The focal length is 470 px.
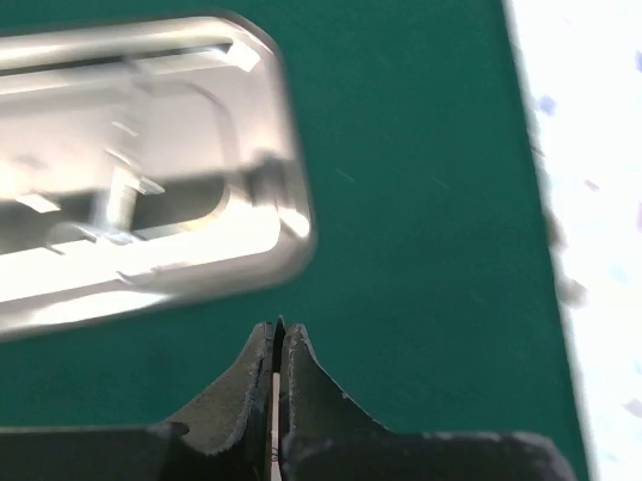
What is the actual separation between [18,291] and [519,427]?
1.070 feet

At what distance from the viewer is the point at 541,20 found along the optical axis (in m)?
0.338

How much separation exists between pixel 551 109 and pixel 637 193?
0.298 ft

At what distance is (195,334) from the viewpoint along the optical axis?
0.277 m

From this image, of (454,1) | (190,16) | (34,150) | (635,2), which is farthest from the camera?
(635,2)

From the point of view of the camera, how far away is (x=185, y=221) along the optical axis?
28.0 cm

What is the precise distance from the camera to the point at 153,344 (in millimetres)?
273

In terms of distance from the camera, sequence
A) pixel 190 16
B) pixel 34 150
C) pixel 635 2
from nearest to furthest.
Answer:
pixel 34 150, pixel 190 16, pixel 635 2

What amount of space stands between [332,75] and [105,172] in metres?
0.154

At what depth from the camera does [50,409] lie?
0.850ft

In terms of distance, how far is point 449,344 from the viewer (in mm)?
306

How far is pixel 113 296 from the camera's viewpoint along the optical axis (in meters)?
0.269

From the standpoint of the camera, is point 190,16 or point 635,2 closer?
point 190,16

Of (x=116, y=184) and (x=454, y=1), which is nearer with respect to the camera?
(x=116, y=184)

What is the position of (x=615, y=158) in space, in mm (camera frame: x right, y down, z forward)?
(214, -60, 343)

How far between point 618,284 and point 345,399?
0.326 meters

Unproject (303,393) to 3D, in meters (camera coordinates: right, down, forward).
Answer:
(-0.003, 0.030, 0.089)

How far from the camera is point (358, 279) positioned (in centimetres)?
29.8

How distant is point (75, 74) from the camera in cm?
27.5

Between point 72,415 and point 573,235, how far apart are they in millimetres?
347

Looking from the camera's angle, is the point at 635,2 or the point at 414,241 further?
the point at 635,2

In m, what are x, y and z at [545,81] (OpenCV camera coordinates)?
(0.160, -0.113, 0.336)

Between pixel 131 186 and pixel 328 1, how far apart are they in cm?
17.4
